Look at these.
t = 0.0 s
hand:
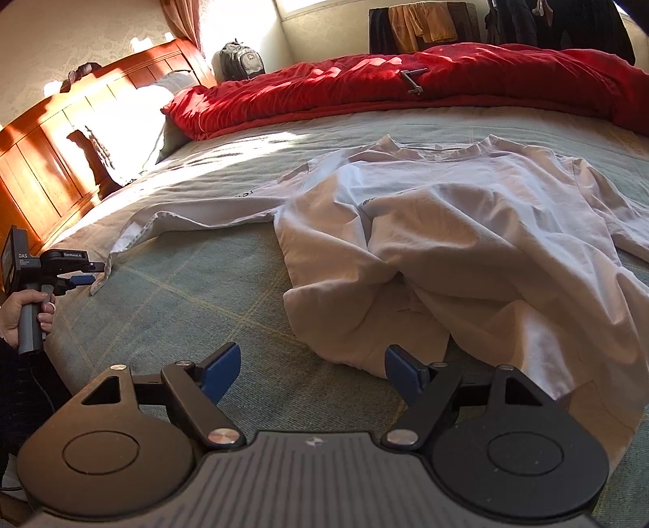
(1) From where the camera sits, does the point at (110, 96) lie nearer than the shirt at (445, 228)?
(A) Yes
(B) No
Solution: B
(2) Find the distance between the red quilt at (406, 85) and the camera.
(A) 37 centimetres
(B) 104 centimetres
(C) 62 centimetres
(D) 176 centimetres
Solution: C
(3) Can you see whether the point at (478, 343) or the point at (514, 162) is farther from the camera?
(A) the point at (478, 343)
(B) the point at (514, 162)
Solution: B
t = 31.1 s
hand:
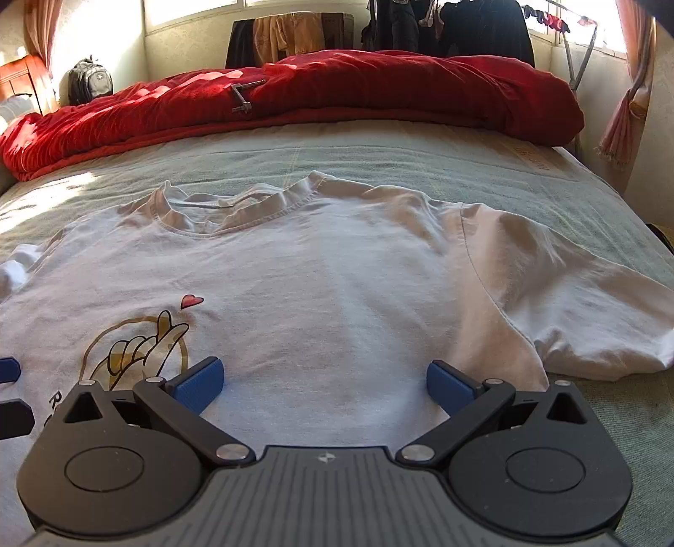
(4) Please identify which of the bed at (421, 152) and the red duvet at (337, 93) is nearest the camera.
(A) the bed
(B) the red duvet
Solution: A
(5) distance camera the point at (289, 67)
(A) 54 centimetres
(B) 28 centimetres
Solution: A
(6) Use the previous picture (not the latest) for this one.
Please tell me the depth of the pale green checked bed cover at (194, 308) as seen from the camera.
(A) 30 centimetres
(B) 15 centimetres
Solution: A
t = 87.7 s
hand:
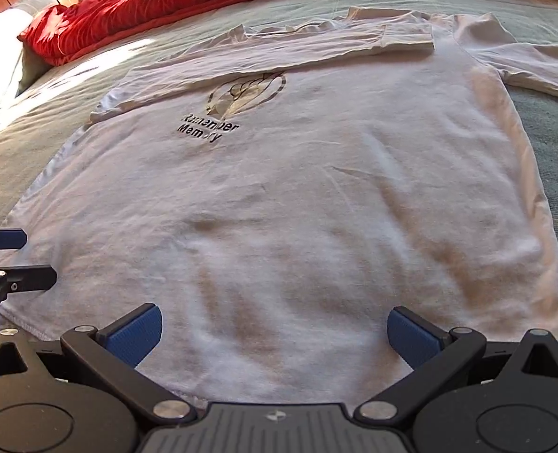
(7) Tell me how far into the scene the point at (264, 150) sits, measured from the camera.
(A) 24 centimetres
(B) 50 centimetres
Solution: A
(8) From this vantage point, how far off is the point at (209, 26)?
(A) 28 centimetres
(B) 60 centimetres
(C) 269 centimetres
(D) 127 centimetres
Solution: B
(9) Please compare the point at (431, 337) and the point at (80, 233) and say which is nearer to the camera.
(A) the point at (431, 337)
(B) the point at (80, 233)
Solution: A
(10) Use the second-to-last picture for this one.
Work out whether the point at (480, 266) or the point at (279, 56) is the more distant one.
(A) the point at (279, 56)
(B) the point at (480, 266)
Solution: A
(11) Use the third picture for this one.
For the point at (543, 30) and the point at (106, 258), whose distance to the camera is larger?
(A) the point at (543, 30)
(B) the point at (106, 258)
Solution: A
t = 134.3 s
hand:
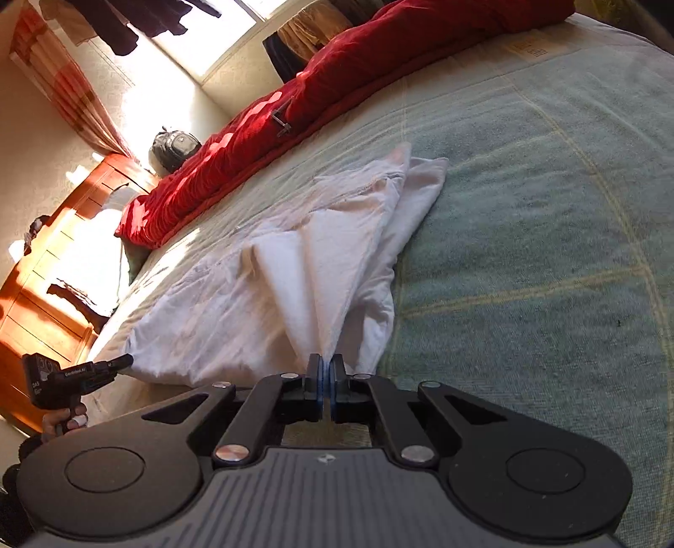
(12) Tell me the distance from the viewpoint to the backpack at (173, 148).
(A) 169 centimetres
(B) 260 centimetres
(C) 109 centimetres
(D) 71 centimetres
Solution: A
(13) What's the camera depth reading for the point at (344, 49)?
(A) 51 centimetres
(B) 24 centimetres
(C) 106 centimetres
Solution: A
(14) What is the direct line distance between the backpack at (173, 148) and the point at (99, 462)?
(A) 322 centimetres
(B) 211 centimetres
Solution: B
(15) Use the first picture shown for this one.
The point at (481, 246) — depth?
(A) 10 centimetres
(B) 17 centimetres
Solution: B
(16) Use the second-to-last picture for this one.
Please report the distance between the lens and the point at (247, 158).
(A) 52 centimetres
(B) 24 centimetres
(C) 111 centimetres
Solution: B
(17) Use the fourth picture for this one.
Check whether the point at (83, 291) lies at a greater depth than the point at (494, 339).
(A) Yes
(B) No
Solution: A
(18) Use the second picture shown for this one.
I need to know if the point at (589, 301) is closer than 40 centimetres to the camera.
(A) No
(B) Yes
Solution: B
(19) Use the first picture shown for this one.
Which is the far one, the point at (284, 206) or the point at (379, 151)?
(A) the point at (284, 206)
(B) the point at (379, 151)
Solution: B
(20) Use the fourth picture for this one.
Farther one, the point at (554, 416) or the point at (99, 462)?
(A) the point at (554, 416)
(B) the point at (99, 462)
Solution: A
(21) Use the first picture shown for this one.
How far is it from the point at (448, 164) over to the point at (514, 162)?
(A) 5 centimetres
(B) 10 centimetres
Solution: B
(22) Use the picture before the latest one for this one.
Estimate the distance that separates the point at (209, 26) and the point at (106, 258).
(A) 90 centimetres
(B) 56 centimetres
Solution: B
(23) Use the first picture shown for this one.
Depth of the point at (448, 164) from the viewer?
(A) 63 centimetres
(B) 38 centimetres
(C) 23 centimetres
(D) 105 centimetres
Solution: B
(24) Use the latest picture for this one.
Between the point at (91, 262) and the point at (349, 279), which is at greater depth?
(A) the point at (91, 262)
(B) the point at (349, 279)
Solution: A
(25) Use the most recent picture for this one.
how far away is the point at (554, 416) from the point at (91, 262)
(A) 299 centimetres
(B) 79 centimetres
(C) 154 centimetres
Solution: C
